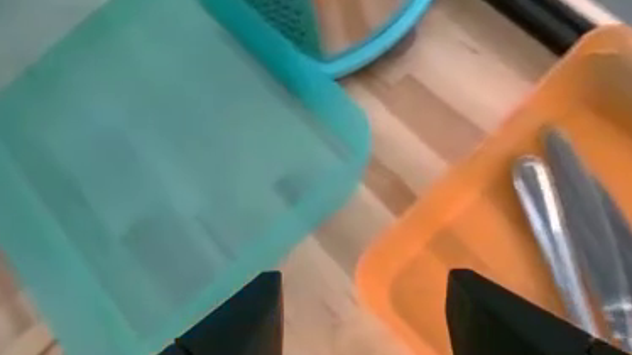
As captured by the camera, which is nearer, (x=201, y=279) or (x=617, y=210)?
(x=617, y=210)

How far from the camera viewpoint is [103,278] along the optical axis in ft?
1.11

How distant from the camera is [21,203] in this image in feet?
1.20

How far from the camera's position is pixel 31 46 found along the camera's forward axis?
15.88 inches

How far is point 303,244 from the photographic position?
1.071ft

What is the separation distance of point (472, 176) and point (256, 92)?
151 millimetres

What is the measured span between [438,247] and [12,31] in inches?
12.86

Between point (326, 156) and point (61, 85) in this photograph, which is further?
point (61, 85)

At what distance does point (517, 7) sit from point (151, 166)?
0.25 meters

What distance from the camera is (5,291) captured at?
0.35 metres

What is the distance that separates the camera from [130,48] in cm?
39.4

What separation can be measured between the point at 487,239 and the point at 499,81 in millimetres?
100

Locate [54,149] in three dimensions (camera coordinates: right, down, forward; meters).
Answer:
(-0.179, -0.019, 0.376)

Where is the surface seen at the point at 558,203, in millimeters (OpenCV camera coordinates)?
(135, 15, 302)

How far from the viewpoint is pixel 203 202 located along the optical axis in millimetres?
346

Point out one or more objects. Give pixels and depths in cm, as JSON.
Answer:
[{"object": "orange tray", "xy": [448, 237], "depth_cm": 31.2}]

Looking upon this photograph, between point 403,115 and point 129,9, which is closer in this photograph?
point 403,115

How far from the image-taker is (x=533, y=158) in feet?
1.02
